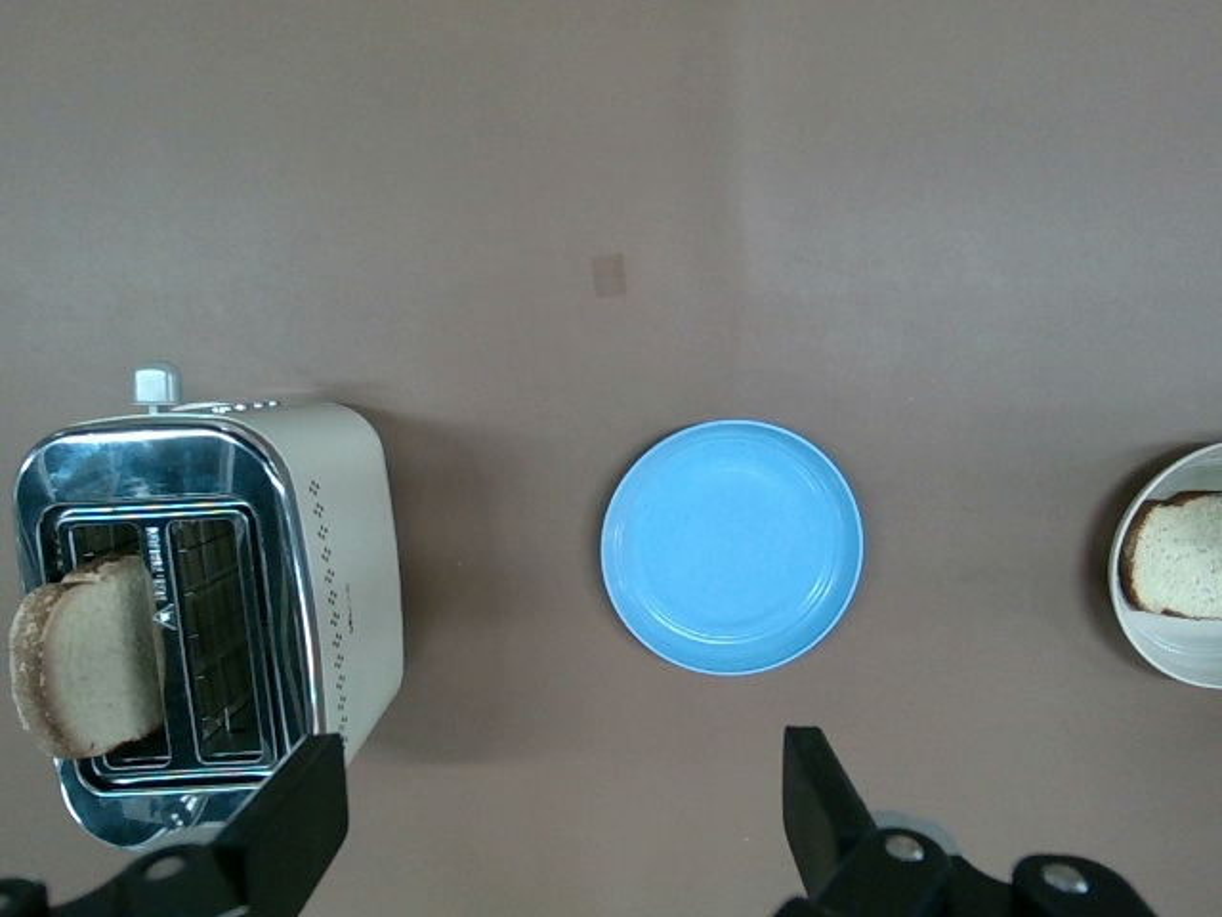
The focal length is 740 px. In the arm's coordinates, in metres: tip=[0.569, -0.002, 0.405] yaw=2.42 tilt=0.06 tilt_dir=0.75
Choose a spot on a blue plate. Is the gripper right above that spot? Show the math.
Blue plate: at (732, 530)
Where the gripper would land: (607, 466)
Error right in the picture ≈ 0.096 m
Error up in the picture ≈ -0.050 m
Picture right, in the arm's axes = (cos(yaw), sin(yaw)) = (cos(2.42), sin(2.42)) = (-0.751, 0.661)
Picture up, in the arm's axes = (-sin(yaw), cos(yaw)) = (-0.661, -0.751)
Move = error right × picture right + error up × picture up = 0.096 × (-0.751, 0.661) + (-0.050) × (-0.661, -0.751) = (-0.039, 0.101) m
New position = tip + move = (0.569, -0.002) + (-0.039, 0.101) = (0.530, 0.099) m
Distance to move = √((-0.039)² + 0.101²) = 0.108 m
Lined up (within 0.02 m)? 0.108 ≥ 0.02, so no
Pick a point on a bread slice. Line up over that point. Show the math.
Bread slice: at (86, 667)
Where the gripper would land: (607, 466)
Error right in the picture ≈ -0.266 m
Error up in the picture ≈ -0.069 m
Picture right, in the arm's axes = (cos(yaw), sin(yaw)) = (cos(2.42), sin(2.42)) = (-0.751, 0.661)
Picture up, in the arm's axes = (-sin(yaw), cos(yaw)) = (-0.661, -0.751)
Move = error right × picture right + error up × picture up = -0.266 × (-0.751, 0.661) + (-0.069) × (-0.661, -0.751) = (0.245, -0.124) m
New position = tip + move = (0.569, -0.002) + (0.245, -0.124) = (0.814, -0.126) m
Distance to move = √(0.245² + (-0.124)²) = 0.275 m
Lined up before moving (within 0.02 m)? 0.275 ≥ 0.02, so no
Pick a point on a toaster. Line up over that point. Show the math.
Toaster: at (252, 505)
Where the gripper would land: (607, 466)
Error right in the picture ≈ -0.185 m
Error up in the picture ≈ 0.010 m, after correcting for the viewing angle (in raw pixels, the point is below the landing spot)
Picture right, in the arm's axes = (cos(yaw), sin(yaw)) = (cos(2.42), sin(2.42)) = (-0.751, 0.661)
Picture up, in the arm's axes = (-sin(yaw), cos(yaw)) = (-0.661, -0.751)
Move = error right × picture right + error up × picture up = -0.185 × (-0.751, 0.661) + 0.010 × (-0.661, -0.751) = (0.132, -0.130) m
New position = tip + move = (0.569, -0.002) + (0.132, -0.130) = (0.701, -0.132) m
Distance to move = √(0.132² + (-0.130)²) = 0.185 m
Lined up before moving (within 0.02 m)? 0.185 ≥ 0.02, so no
